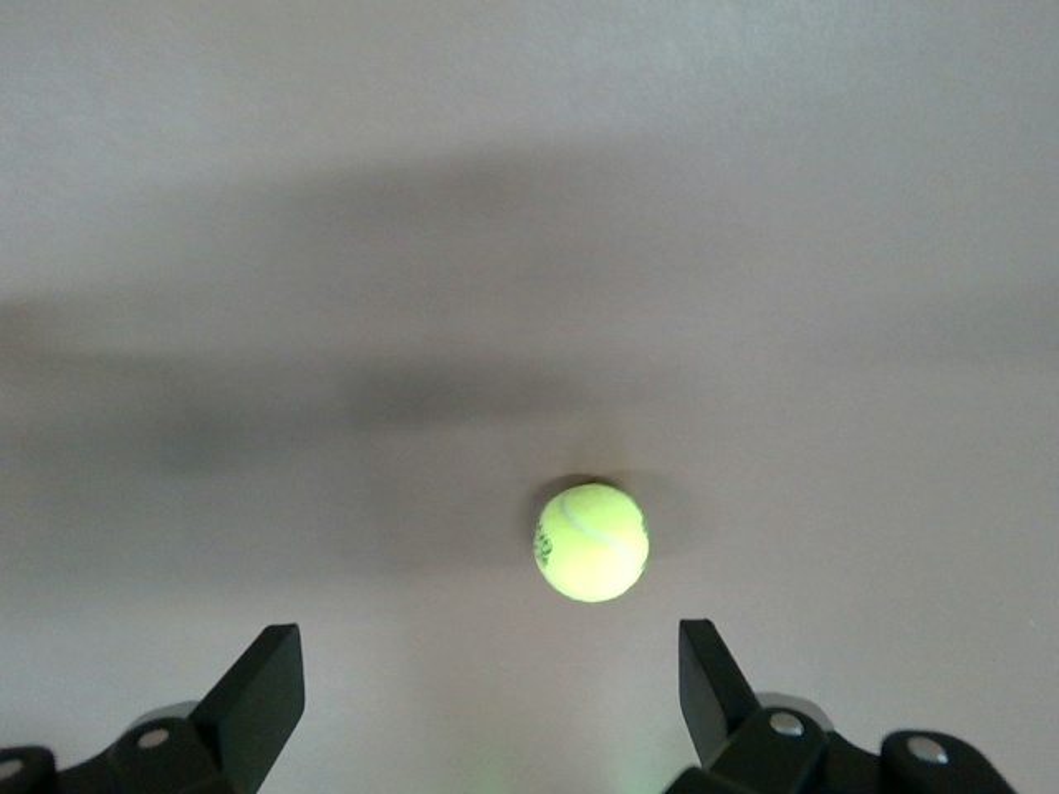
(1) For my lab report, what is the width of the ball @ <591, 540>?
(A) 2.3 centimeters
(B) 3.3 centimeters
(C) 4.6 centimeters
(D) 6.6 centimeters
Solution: D
